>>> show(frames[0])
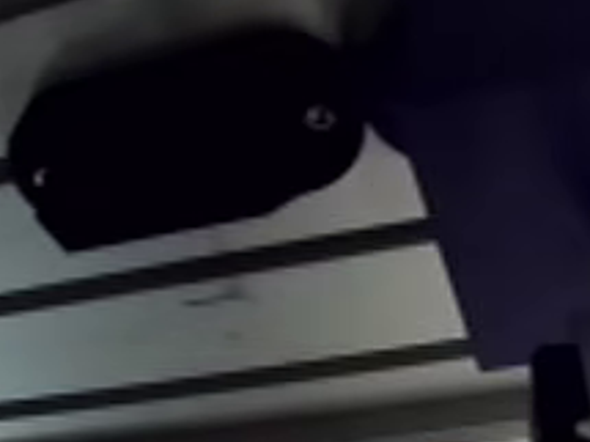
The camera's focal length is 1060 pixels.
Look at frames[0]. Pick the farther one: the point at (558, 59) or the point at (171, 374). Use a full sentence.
Comparing how far the point at (558, 59) and the point at (171, 374) are from the camera, the farther is the point at (171, 374).
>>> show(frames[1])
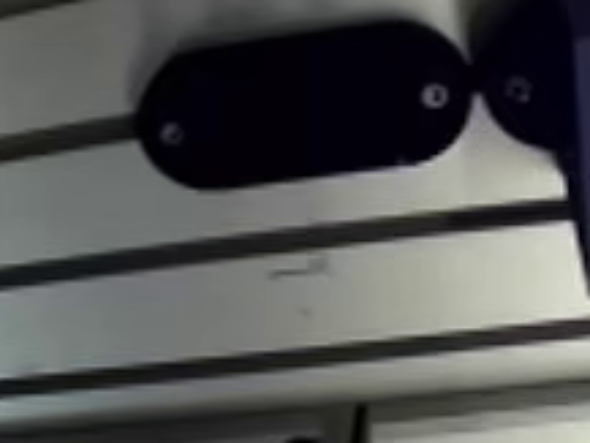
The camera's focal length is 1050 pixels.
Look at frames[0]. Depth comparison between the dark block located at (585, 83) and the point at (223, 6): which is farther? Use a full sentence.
As for the dark block located at (585, 83) and the point at (223, 6), the farther away is the point at (223, 6).
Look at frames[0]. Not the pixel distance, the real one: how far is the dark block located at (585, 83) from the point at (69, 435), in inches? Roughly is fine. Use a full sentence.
The direct distance between the dark block located at (585, 83) and the point at (69, 435) works out to 11 in.
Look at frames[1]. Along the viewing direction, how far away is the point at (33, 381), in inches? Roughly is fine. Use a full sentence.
The estimated depth of the point at (33, 381) from the camera is 16 in.
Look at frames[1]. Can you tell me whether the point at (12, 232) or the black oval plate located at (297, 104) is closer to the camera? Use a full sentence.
Looking at the point at (12, 232) and the black oval plate located at (297, 104), the camera sits closer to the black oval plate located at (297, 104).
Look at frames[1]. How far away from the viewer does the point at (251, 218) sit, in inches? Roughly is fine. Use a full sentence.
The range from the camera to the point at (251, 218) is 14 in.
